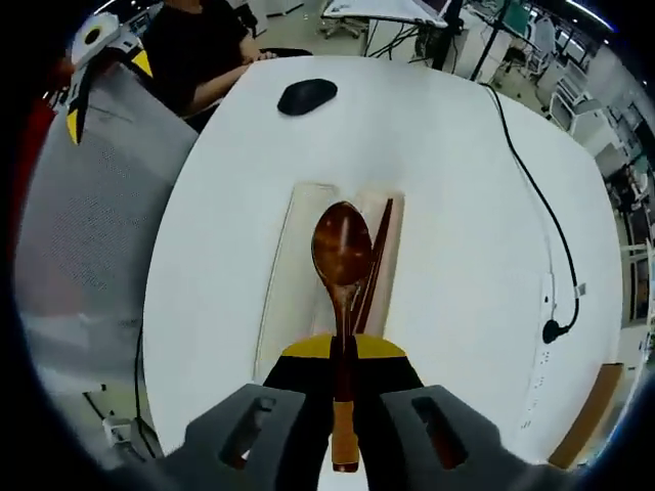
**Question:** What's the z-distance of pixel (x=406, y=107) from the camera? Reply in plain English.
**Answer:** About 29.7 centimetres from the camera.

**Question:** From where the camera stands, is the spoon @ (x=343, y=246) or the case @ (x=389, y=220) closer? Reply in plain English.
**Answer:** the spoon

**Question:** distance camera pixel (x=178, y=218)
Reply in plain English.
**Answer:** Maybe 24.0 centimetres.

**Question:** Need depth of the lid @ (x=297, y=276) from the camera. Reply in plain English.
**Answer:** Roughly 21.8 centimetres.

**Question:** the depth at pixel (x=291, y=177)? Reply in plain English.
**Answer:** The camera is 25.5 centimetres from pixel (x=291, y=177).

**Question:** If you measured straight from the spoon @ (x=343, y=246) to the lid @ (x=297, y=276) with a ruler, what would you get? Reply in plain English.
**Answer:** I'd say 10.1 centimetres.

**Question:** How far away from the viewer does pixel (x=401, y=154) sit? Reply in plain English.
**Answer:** It's roughly 26.5 centimetres from the lens.

